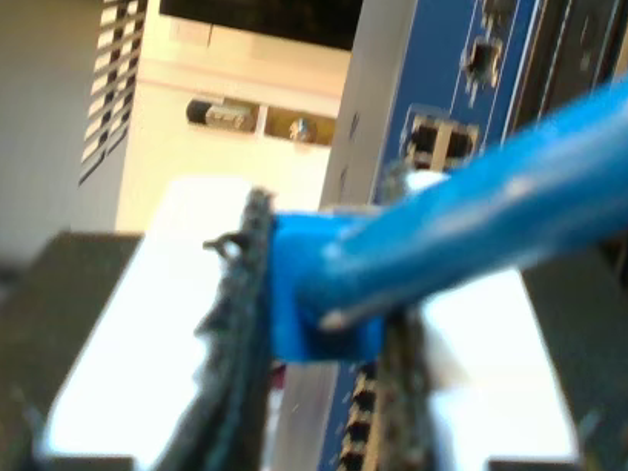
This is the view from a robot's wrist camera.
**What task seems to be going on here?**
The gripper seems to be handling a blue cable near a panel with ports, perhaps to plug it in or unplug it.

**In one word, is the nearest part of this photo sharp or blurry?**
Blurry

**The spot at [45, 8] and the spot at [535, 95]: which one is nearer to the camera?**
The spot at [535, 95]

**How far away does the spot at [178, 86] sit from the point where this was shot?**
98.5 inches

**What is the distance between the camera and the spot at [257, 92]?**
99.6 inches

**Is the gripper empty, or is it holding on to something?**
Holding something

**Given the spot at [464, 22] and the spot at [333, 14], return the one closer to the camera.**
The spot at [464, 22]

